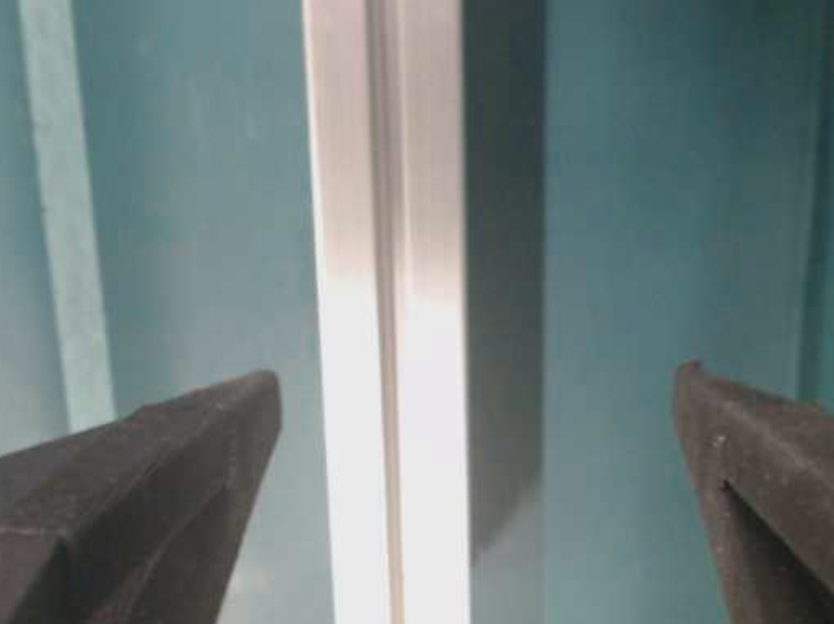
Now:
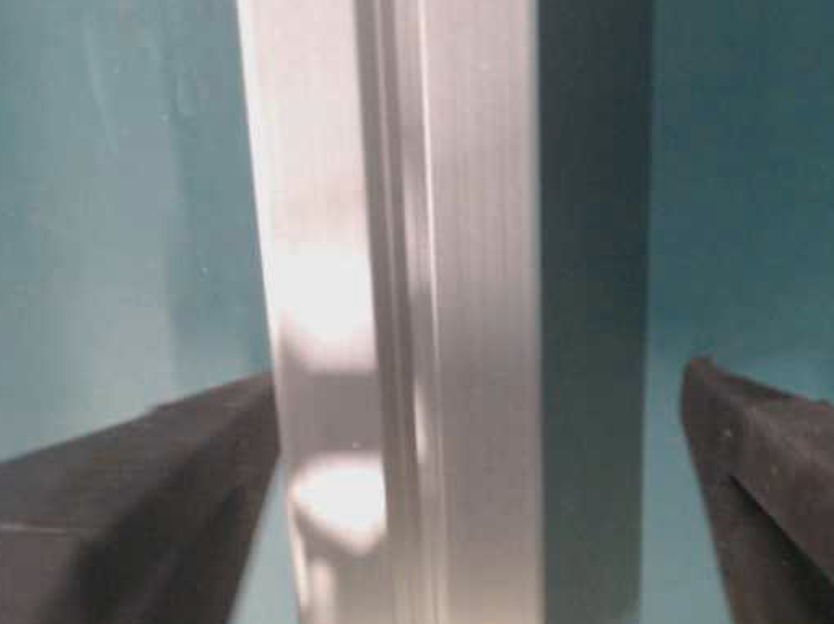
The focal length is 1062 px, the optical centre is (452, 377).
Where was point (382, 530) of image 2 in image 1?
[377, 371]
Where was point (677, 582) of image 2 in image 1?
[566, 457]
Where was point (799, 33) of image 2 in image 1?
[638, 98]
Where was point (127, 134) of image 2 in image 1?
[213, 149]
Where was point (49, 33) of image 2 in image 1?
[166, 83]
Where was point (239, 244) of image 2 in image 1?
[282, 222]
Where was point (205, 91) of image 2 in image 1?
[265, 123]
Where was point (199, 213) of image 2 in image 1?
[256, 201]
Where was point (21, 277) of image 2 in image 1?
[137, 240]
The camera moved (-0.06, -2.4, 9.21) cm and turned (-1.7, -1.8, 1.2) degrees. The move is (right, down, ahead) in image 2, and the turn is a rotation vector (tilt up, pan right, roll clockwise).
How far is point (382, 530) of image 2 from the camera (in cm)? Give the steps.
Match in image 1: (377, 371)
Lens distortion: small
With the camera's turn undone = (377, 371) rotated by (1.7, 1.8, -1.2) degrees = (410, 341)
Shift in y = 341 - 530 = -189 px
Pixels from centre = 341 - 377 = -36 px
Depth = (focal length * move down - pixels from centre * move ahead) / shift = (1062 * (-2.4) - (-36) * 9.21) / (-189) = (-2548.8 - (-331.56)) / (-189) = -2217.24 / (-189) = 11.7 cm
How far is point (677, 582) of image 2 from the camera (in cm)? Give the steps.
Match in image 1: (566, 457)
Lens distortion: small
With the camera's turn undone = (566, 457) rotated by (1.7, 1.8, -1.2) degrees = (601, 423)
Shift in y = 423 - 582 = -159 px
Pixels from centre = 423 - 377 = 46 px
Depth = (focal length * move down - pixels from centre * move ahead) / shift = (1062 * (-2.4) - 46 * 9.21) / (-159) = (-2548.8 - 423.66) / (-159) = -2972.46 / (-159) = 18.7 cm
